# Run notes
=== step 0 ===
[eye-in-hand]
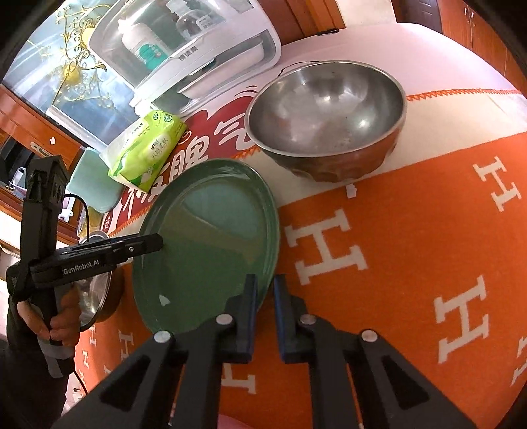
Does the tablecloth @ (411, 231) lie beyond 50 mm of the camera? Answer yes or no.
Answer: Yes.
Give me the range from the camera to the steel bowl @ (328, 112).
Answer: About 139 mm.
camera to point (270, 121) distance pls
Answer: About 137 mm.
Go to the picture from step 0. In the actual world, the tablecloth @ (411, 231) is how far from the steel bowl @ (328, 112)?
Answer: About 111 mm.
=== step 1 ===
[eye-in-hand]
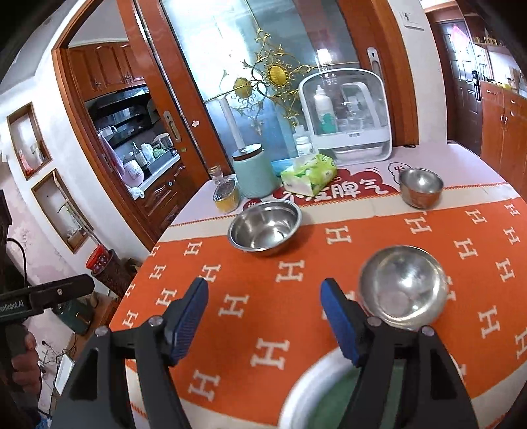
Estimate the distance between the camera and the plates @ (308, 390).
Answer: About 174 mm.
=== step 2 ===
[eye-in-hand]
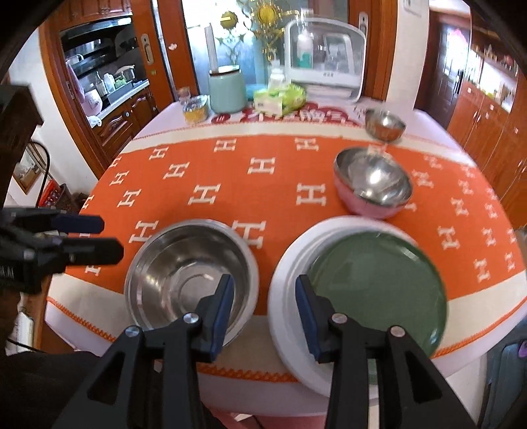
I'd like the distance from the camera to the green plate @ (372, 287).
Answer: About 187 mm.
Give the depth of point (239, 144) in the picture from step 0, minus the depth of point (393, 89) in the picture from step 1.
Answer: -258 mm.
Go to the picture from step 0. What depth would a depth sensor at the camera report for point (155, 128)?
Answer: About 252 mm.
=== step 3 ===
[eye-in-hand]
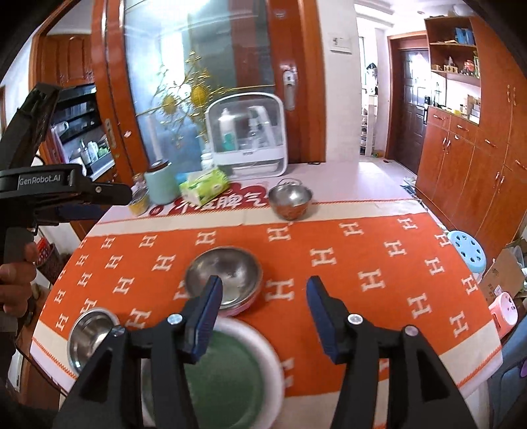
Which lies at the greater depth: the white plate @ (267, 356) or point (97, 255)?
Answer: Point (97, 255).
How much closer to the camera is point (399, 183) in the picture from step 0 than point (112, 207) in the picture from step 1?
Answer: 975 mm.
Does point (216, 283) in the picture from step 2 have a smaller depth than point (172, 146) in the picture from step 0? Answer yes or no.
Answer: Yes.
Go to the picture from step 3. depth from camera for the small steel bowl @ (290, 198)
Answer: About 508 mm.
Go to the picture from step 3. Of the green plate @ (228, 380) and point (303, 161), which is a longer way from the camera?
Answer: Point (303, 161).
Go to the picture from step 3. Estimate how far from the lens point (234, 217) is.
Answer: About 527 mm.
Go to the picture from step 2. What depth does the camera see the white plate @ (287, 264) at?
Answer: About 225 mm.
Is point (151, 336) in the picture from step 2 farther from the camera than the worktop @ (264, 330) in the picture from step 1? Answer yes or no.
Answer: No.
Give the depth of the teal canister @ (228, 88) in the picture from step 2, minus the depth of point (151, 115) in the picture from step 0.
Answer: 191 mm.
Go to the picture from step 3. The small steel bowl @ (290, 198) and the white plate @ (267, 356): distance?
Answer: About 376 mm.
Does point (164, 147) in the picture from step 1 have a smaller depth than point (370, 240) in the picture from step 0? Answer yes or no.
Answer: No.
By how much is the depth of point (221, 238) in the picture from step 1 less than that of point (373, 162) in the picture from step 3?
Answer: 2205 mm.
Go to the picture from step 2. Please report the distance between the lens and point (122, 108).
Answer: About 1083 mm.
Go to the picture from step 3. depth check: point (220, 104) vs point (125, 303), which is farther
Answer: Point (220, 104).
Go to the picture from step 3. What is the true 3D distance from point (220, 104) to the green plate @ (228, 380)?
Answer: About 715 mm.
